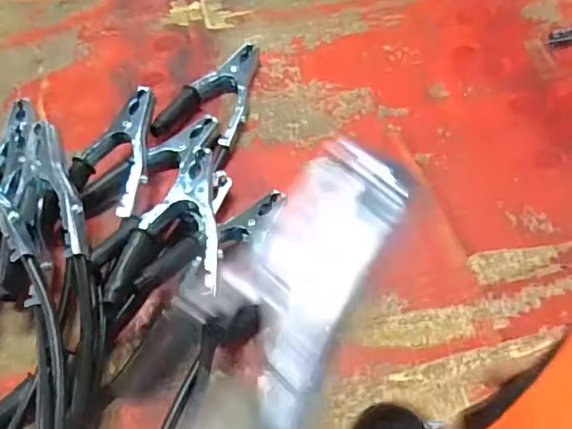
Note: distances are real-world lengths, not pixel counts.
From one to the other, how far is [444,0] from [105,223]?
1.517 feet

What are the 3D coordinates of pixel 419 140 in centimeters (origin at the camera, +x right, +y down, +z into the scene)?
(13.1, -7.3, 51.7)

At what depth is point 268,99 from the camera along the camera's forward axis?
1.809 feet

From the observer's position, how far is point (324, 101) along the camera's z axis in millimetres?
548

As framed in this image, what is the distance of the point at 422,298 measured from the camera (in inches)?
16.92

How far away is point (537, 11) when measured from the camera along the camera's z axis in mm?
611

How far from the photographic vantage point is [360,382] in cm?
39.2

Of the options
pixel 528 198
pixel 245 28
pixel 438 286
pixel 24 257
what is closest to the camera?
pixel 24 257

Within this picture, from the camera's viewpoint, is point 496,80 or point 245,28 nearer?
point 496,80

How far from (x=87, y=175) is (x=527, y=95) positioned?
0.444 m

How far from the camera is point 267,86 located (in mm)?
562

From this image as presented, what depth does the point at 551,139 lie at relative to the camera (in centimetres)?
51.3

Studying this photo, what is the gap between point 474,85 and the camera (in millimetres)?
554

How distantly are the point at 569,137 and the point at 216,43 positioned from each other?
386 mm

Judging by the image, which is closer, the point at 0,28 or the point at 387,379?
the point at 387,379

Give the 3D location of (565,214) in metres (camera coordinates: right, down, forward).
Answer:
(0.246, 0.000, 0.466)

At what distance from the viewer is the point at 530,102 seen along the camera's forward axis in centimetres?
53.8

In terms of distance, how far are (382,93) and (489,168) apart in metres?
0.134

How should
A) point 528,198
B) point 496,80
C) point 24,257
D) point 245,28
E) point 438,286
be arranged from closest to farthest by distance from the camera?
1. point 24,257
2. point 438,286
3. point 528,198
4. point 496,80
5. point 245,28

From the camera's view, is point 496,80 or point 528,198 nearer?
point 528,198

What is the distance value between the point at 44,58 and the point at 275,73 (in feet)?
0.888

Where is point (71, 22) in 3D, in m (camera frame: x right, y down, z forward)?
(-0.260, -0.233, 0.639)

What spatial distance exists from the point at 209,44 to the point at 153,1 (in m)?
0.114
